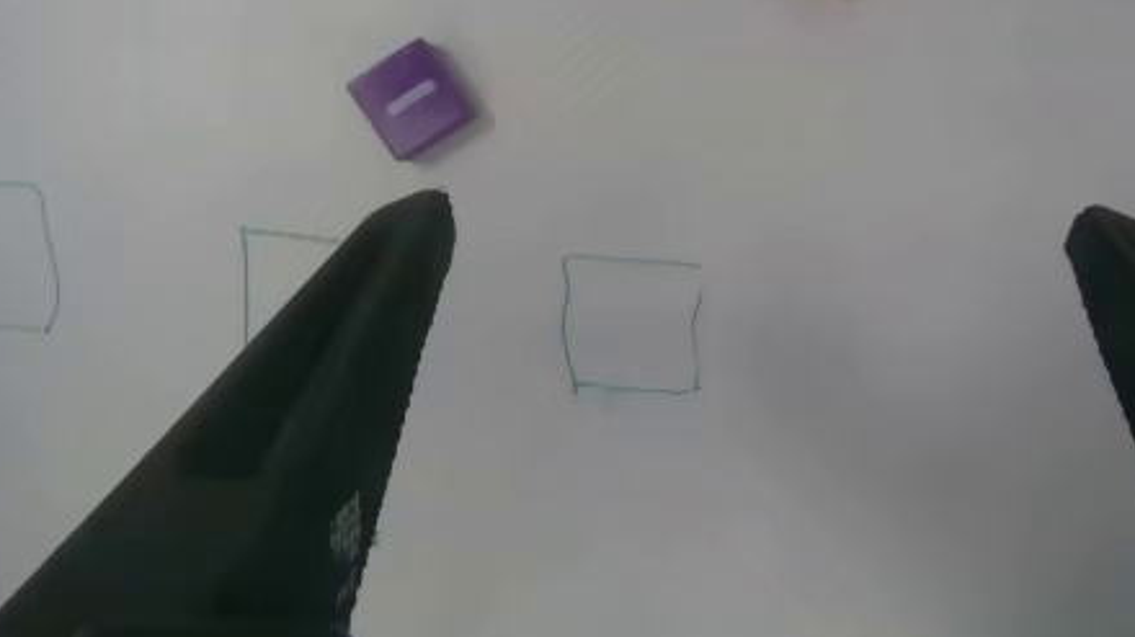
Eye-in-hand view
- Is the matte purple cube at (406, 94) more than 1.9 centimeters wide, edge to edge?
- Yes.
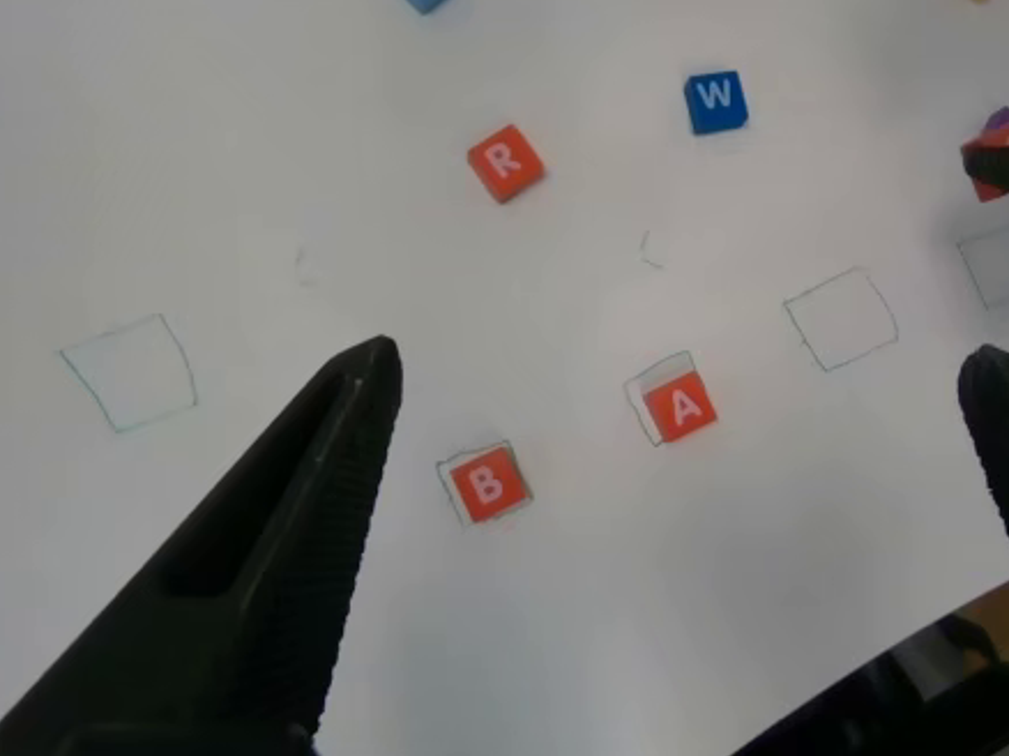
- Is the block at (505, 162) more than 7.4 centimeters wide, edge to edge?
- No.
